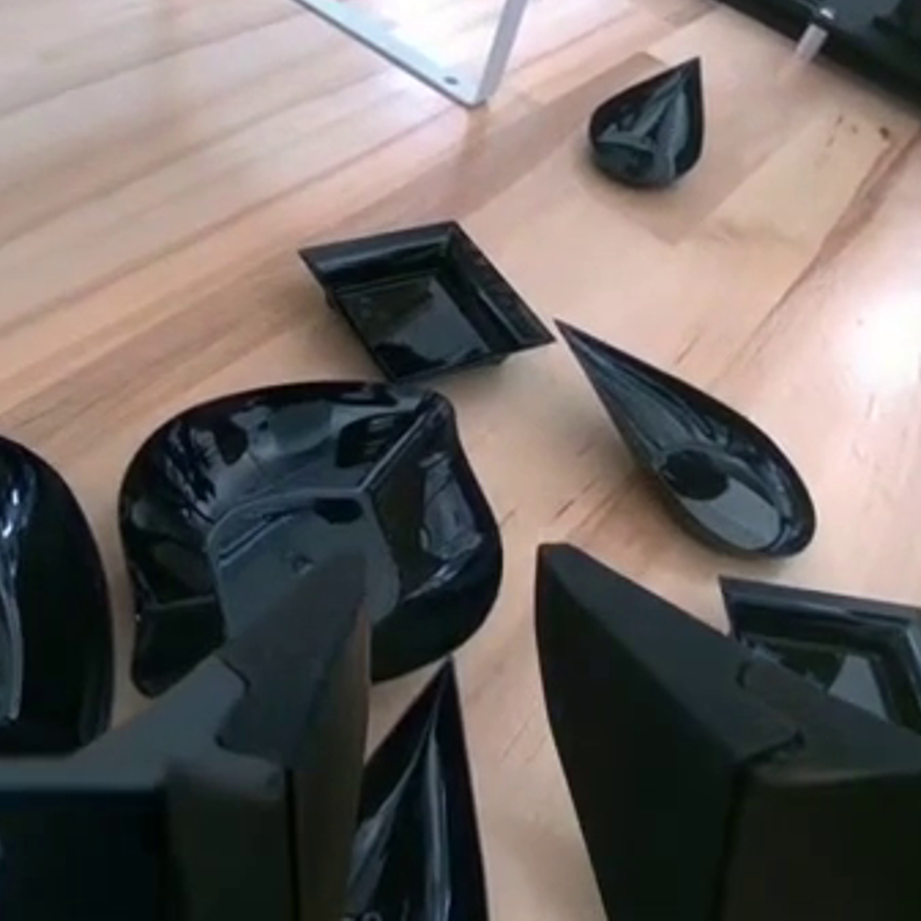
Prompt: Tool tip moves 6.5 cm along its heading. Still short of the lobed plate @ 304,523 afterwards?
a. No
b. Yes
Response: b.

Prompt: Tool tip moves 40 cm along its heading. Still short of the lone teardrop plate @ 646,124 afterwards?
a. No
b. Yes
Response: a.

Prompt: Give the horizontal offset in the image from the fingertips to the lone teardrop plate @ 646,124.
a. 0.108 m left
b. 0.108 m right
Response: b.

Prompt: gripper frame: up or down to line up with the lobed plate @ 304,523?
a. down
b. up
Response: a.

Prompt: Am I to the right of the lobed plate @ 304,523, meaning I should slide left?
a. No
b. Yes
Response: b.

